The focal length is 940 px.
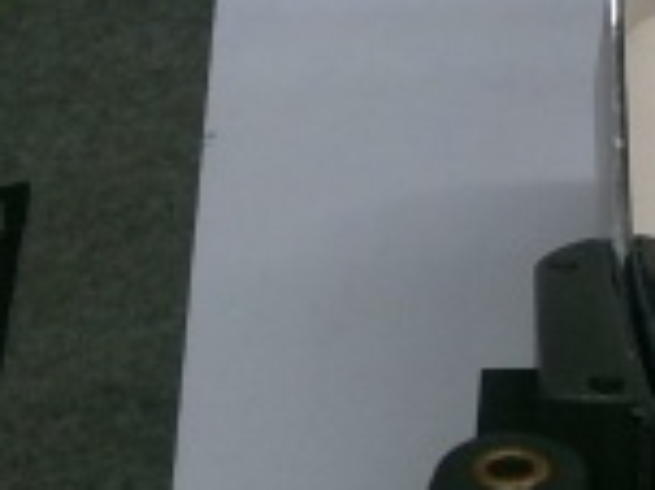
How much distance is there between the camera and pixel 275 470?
16.1cm

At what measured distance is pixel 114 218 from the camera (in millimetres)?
960

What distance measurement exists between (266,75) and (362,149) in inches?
1.11

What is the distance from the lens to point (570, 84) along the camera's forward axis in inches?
7.61

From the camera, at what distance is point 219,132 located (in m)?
0.20

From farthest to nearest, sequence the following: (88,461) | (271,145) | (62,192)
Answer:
(62,192), (88,461), (271,145)

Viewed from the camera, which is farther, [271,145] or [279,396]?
[271,145]

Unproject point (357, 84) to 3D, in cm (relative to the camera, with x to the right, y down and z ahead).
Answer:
(0.7, -3.4, 20.0)

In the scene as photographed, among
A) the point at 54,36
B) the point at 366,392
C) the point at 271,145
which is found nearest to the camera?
the point at 366,392

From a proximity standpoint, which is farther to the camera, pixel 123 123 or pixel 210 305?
pixel 123 123

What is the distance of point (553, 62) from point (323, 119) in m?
0.05

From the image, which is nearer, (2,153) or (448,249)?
(448,249)

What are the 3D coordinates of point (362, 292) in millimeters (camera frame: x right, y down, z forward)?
(7, 9, 176)

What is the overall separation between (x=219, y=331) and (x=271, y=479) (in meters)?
0.03

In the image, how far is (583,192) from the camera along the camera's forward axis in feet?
0.59

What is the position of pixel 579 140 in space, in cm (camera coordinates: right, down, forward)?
(5.1, -2.1, 18.6)

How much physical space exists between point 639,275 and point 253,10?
0.14m

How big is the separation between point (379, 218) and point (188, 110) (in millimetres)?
854

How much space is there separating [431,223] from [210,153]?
4.7 cm

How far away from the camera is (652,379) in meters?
0.08

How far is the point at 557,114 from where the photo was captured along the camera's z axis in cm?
19.0

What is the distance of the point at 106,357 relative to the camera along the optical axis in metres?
0.89

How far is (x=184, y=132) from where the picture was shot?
1002mm
